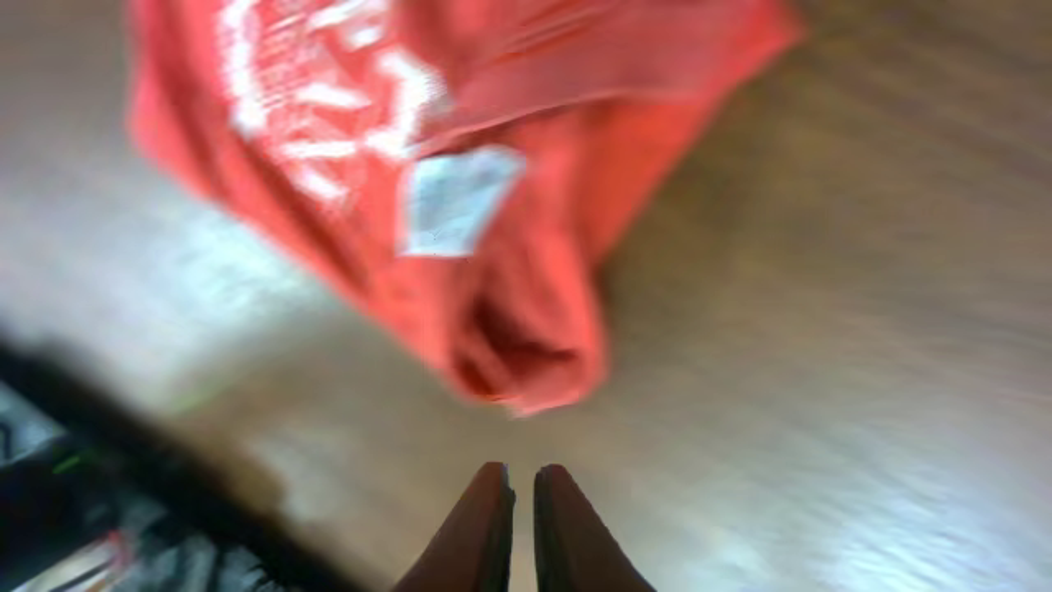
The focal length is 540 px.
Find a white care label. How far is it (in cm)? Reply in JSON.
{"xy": [462, 183], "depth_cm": 17.6}
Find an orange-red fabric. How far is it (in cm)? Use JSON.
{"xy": [585, 83], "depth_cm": 15.2}
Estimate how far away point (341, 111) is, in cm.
18.8
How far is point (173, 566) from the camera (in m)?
0.308
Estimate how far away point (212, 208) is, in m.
0.268
